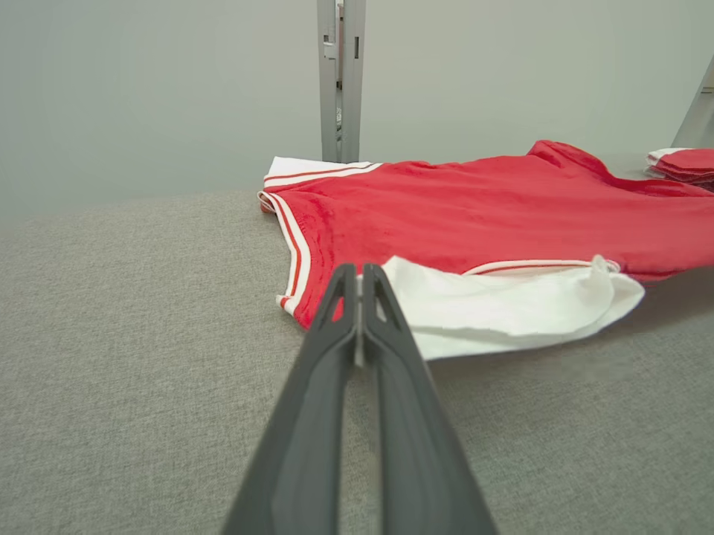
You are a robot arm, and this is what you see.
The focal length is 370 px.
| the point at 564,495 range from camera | 0.175 meters |
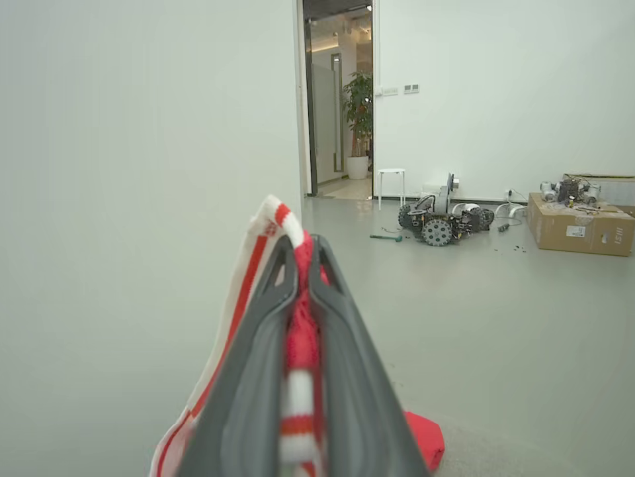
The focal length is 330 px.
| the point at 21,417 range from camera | 0.437 meters |
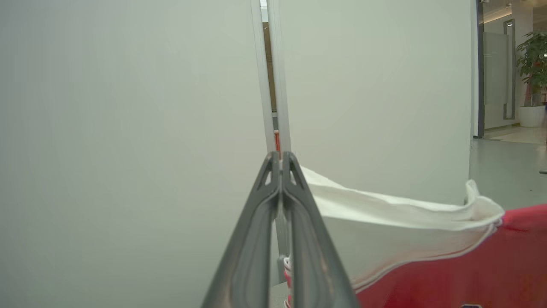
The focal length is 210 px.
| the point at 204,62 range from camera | 0.636 meters |
